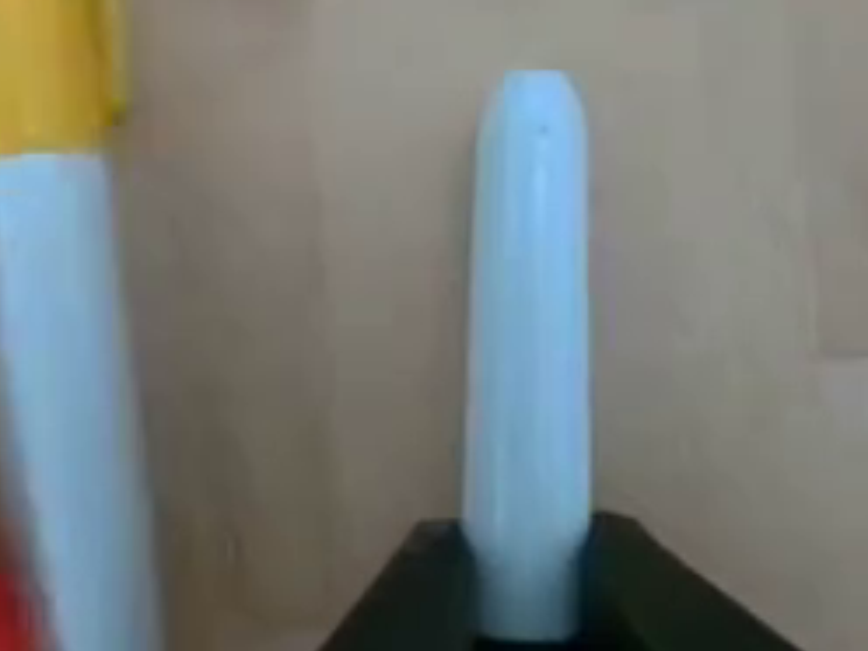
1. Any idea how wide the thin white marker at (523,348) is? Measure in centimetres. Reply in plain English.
Width-wise, the thin white marker at (523,348) comes in at 1.1 cm.
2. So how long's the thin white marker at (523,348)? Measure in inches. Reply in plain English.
The real-world length of the thin white marker at (523,348) comes to approximately 2.0 in.
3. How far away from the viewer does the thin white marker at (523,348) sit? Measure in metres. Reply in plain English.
The thin white marker at (523,348) is at a depth of 0.098 m.
